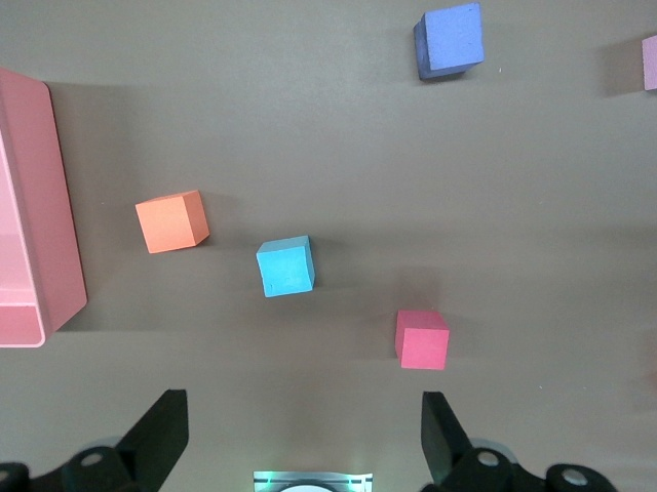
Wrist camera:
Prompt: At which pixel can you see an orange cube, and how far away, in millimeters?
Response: <171, 222>, 475 mm

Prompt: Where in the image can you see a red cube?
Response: <423, 339>

